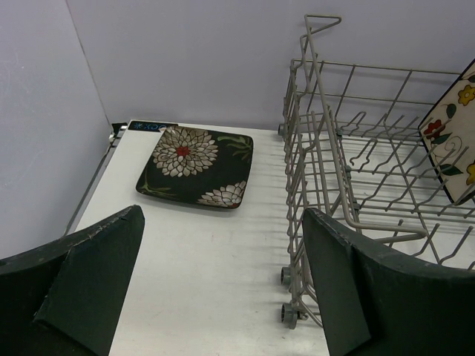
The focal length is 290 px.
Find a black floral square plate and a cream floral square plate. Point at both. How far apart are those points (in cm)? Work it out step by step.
Black floral square plate: pixel (197, 166), depth ≈ 57.2 cm
Cream floral square plate: pixel (447, 127), depth ≈ 53.5 cm
Difference in the image plane ≈ 47.5 cm
Depth difference = 57.2 − 53.5 = 3.7 cm
Distance = √(difference in the image plane² + depth difference²) = √(47.5² + 3.7²) = 47.6 cm
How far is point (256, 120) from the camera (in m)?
0.659
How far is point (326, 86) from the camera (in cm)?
58.7
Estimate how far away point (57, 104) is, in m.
0.480
